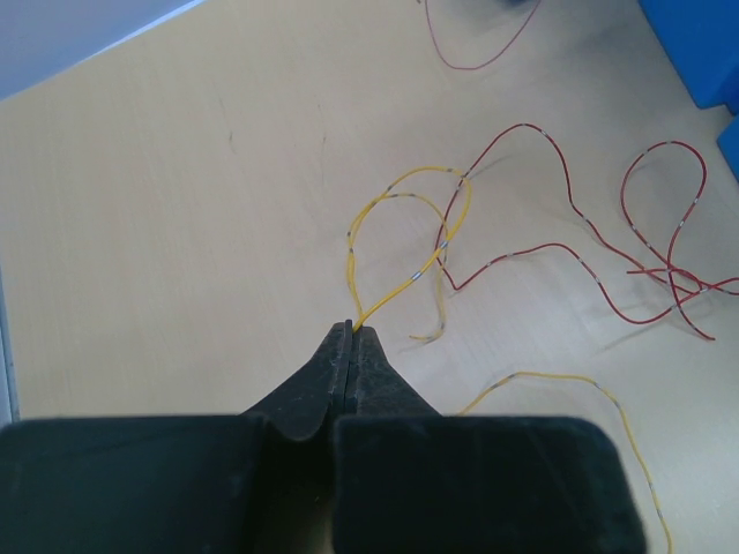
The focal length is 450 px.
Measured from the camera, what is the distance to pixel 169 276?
34.0 cm

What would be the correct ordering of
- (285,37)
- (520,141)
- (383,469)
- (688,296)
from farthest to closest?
(285,37) > (520,141) > (688,296) > (383,469)

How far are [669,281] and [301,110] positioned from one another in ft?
0.951

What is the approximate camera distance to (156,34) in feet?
1.364

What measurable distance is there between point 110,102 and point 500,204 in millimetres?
353

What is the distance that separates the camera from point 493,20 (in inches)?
13.98

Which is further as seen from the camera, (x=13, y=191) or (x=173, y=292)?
(x=13, y=191)

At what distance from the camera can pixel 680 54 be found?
0.306 metres

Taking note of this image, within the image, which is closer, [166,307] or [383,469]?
[383,469]

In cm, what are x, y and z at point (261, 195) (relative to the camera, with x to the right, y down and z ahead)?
(-8.5, -6.7, 34.6)

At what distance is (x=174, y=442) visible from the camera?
0.109 feet

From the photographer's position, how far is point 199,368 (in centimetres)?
31.5

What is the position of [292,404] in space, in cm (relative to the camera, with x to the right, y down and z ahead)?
(-1.5, 2.2, 8.2)

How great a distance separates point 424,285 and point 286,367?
108 millimetres

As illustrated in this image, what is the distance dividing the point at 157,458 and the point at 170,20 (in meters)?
0.495

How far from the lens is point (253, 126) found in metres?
0.366

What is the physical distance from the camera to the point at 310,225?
331 mm
